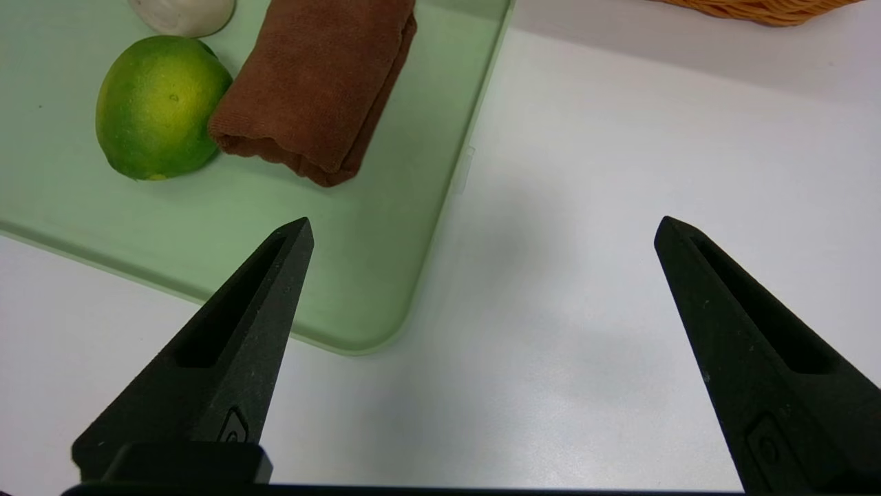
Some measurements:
Check the length of the green fruit @ (166, 80). Report lengths in inches. Roughly is fine. Return JSON.
Answer:
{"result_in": 3}
What depth would a depth sensor at the camera report for the towel @ (301, 105), in inches? Roughly is fine. Return JSON.
Answer:
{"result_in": 9}
Which is nearest the camera out of the tray @ (169, 233) and the green fruit @ (166, 80)? Return JSON.
Answer:
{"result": "green fruit"}
